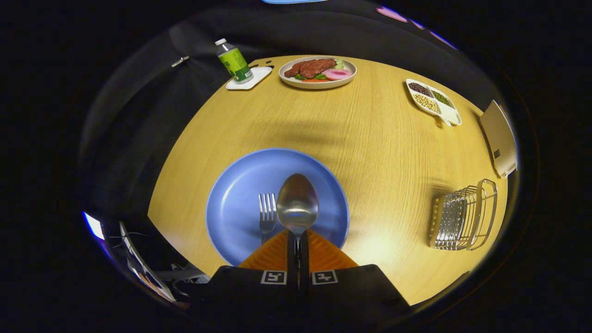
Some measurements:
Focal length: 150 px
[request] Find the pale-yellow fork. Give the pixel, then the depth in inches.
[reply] This photo doesn't show any pale-yellow fork.
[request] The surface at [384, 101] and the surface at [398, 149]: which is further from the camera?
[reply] I'd go with the surface at [384, 101].
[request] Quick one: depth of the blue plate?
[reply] Estimated at 8.9 in.
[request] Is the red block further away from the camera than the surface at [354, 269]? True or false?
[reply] This photo doesn't show any red block.
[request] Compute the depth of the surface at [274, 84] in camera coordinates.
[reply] Depth: 13.5 in.
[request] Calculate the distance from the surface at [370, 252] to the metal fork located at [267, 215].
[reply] ~6.1 in
